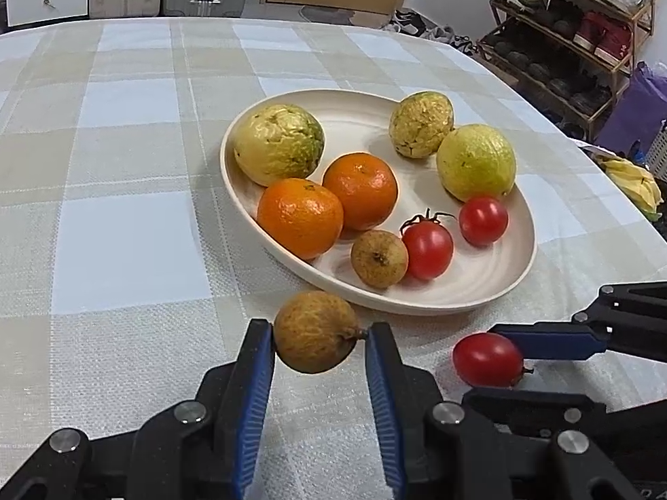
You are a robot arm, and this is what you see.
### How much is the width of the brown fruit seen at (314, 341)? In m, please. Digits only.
0.025

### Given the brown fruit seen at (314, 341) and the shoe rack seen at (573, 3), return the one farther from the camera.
shoe rack

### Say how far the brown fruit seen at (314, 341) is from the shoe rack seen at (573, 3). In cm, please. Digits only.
176.5

